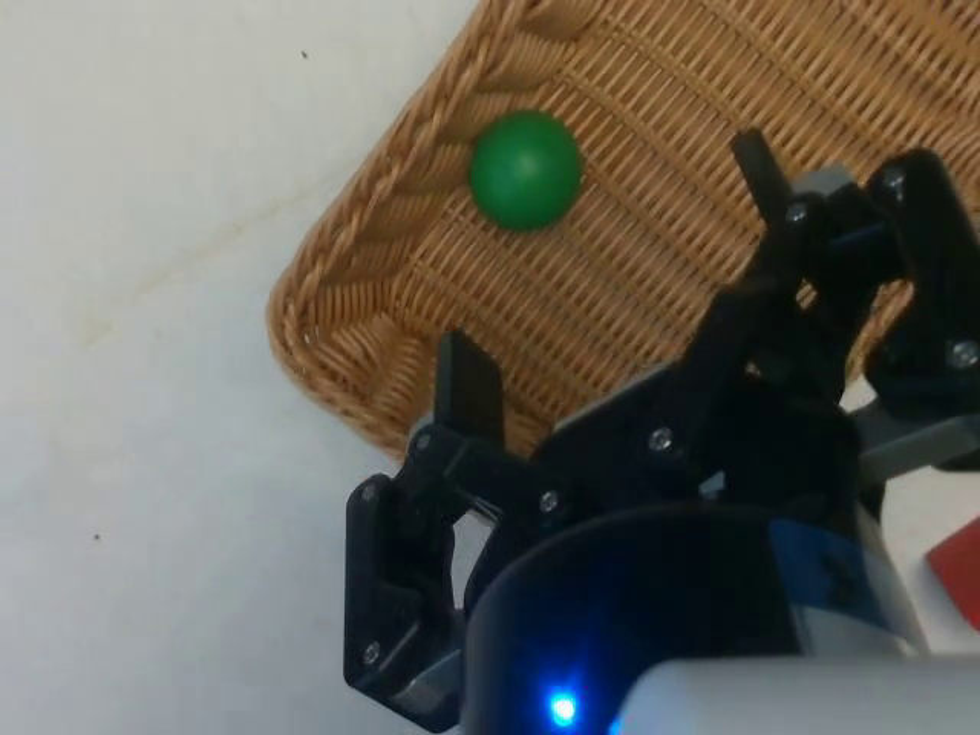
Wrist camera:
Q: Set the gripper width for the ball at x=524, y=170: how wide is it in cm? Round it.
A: 5
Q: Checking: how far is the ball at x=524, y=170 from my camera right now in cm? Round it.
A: 36
